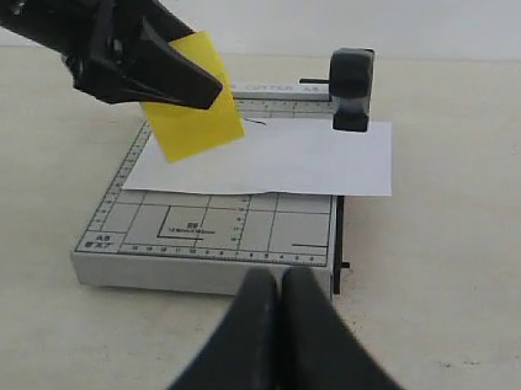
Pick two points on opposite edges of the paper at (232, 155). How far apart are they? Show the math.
Actual size ≈ 20.1 cm
Edges: (141, 155), (391, 157)
Size in pixels = sqrt((391 - 141)^2 + (157 - 155)^2) = 250 px
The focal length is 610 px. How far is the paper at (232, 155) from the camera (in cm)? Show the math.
Depth = focal length * actual size / size in pixels = 610 * 20.1 / 250 = 49.0 cm
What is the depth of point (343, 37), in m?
0.678
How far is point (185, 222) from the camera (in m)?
0.429
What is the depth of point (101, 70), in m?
0.362
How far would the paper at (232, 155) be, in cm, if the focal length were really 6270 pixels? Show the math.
Depth = focal length * actual size / size in pixels = 6270 * 20.1 / 250 = 504.1 cm
